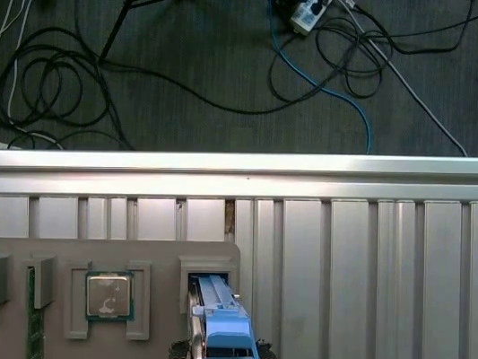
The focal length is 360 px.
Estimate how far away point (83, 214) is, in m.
0.288
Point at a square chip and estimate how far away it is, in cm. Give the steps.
Position in the image: (108, 289)
Opposite edges: (109, 273), (109, 319)
Size in the image = 319 - 273 = 46 px
Real size ≈ 3.5 cm
Depth = focal length · real size / size in the image = 360 · 3.5 / 46 = 27.4 cm
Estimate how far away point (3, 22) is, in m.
1.116
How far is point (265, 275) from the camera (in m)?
0.290
